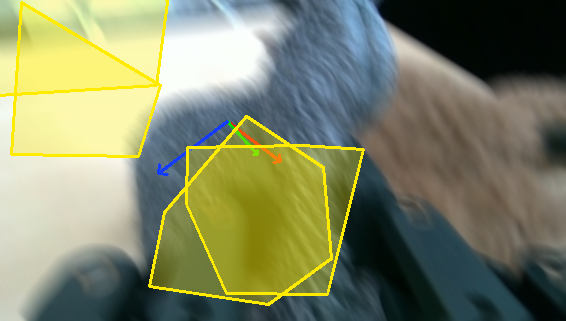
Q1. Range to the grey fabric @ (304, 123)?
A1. 0.095 m.

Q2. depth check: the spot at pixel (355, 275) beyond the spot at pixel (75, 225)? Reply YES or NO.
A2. NO.

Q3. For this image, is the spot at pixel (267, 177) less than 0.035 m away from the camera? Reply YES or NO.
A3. NO.

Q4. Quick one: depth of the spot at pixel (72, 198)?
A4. 0.236 m.

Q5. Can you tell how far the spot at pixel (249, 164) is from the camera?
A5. 0.091 m.

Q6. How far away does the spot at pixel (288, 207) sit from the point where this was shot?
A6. 0.088 m.

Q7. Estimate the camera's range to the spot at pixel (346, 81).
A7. 0.099 m.

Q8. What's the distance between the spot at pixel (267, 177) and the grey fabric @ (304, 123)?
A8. 0.021 m.

